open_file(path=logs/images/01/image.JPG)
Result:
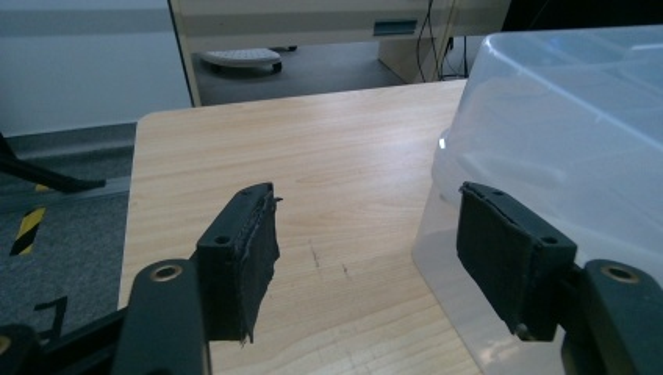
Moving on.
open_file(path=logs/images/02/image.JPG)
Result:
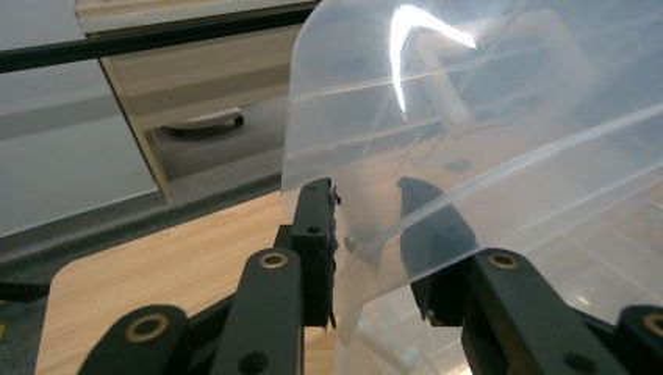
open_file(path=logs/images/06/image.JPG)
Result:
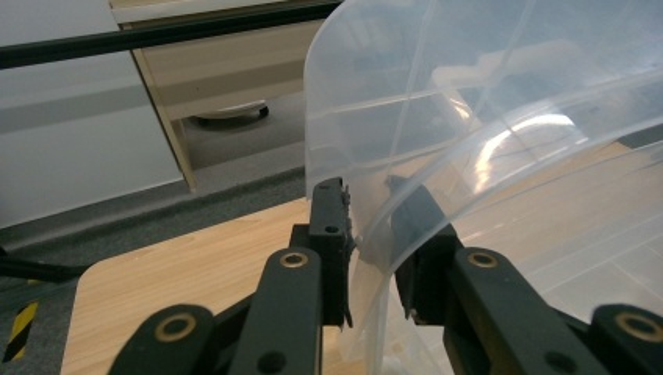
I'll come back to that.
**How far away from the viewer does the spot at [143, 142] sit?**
124.7 centimetres

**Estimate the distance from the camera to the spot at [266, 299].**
6.0 centimetres

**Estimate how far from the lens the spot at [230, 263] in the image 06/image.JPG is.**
39.8 centimetres

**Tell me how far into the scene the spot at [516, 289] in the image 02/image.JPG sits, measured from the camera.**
6.3 centimetres

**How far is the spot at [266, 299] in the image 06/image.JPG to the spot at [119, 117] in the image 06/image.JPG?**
134.5 centimetres

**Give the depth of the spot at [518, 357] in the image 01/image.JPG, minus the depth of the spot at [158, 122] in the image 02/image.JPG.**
-104.9 centimetres

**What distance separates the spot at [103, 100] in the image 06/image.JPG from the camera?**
111.5 centimetres

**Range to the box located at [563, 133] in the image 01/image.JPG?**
15.3 centimetres

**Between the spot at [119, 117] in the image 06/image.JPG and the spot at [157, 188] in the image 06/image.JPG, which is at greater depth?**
The spot at [157, 188] in the image 06/image.JPG

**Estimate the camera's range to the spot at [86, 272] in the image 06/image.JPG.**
39.4 centimetres

